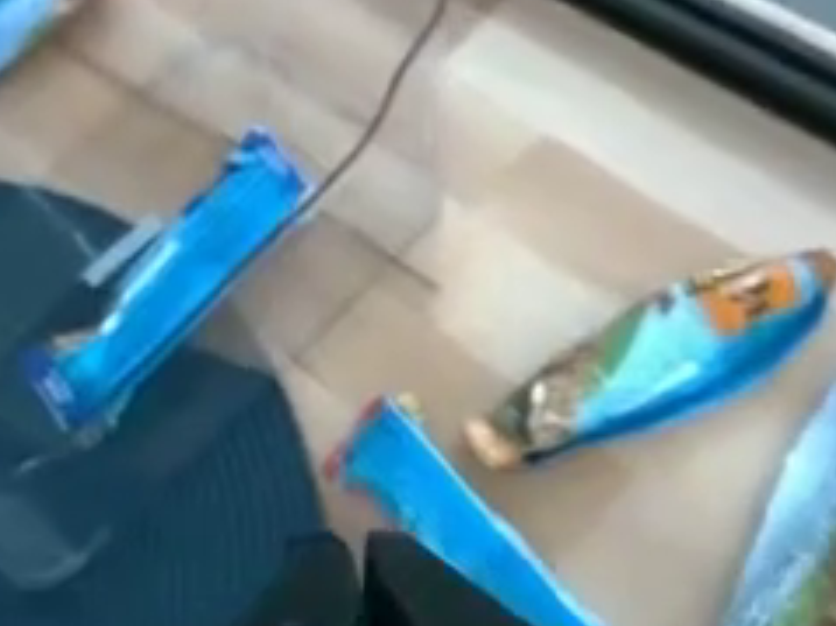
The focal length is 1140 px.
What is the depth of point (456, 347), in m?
0.409
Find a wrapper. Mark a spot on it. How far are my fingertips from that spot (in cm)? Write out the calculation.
Where the fingertips would meet: pixel (380, 597), depth ≈ 10.9 cm
Wrapper: pixel (701, 340), depth ≈ 36.9 cm
Forward = object depth − fingertip depth = 36.9 − 10.9 = 26.0 cm
Right of the fingertips ≈ 12.9 cm
Down from the fingertips ≈ -3.9 cm
Straight-line distance = √(forward² + right² + down²) = √(26.0² + 12.9² + (-3.9)²) = 29.3 cm
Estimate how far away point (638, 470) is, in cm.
37.4
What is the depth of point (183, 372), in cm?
42.8
